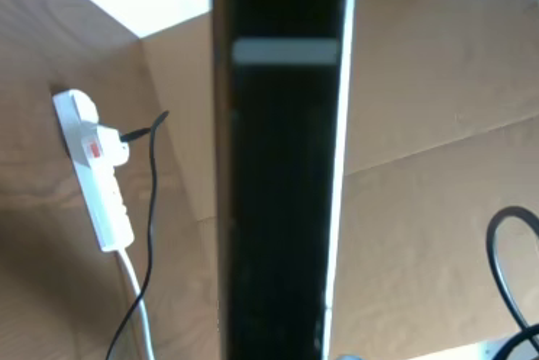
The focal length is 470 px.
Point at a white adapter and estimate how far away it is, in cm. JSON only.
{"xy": [97, 148], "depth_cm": 56.3}
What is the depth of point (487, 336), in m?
0.911
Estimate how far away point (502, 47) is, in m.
0.867
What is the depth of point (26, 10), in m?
0.579
